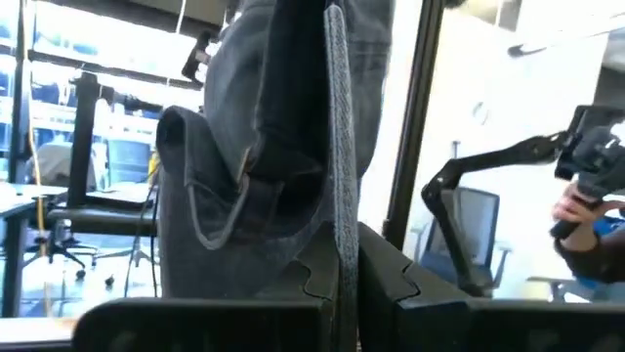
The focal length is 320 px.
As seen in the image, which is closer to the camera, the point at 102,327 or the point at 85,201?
the point at 102,327

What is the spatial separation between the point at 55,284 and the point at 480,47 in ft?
11.64

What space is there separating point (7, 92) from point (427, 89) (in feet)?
10.57

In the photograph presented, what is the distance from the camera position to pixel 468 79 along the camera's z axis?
2419mm

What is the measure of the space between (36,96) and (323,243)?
3417 millimetres

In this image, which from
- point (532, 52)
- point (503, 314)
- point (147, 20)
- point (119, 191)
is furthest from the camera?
point (147, 20)

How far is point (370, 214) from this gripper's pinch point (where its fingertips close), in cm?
54.1

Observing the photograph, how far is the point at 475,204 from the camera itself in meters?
2.24

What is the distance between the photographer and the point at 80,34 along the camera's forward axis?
8.474ft

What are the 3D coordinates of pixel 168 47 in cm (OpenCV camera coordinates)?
(-134.5, -120.4, 287.3)

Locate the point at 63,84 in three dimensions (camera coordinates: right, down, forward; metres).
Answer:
(-2.099, -0.788, 2.609)

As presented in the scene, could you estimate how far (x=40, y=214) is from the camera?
1631 millimetres

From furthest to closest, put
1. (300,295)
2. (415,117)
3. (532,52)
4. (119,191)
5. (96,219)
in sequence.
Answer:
(532,52) > (119,191) > (96,219) > (415,117) > (300,295)

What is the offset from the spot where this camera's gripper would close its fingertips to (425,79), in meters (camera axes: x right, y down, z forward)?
(0.198, -0.207, 0.486)

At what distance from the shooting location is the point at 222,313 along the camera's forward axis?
3.4cm

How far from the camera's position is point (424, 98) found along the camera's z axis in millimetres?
601

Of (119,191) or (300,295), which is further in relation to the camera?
(119,191)

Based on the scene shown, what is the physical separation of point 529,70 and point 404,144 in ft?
7.55

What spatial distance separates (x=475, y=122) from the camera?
2463mm

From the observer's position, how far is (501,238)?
2.22 metres

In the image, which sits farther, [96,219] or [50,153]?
[50,153]

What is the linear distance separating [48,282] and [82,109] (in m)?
2.04

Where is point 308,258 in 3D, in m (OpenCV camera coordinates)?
(-0.002, 0.019, 0.074)

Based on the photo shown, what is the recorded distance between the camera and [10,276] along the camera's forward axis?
1654 millimetres

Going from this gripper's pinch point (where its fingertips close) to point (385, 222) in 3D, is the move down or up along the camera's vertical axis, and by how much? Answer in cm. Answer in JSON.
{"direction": "down", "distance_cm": 6.8}

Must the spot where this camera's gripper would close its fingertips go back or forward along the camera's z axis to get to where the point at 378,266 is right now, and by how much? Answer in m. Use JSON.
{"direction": "back", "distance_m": 0.039}

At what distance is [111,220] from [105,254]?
2.33 meters
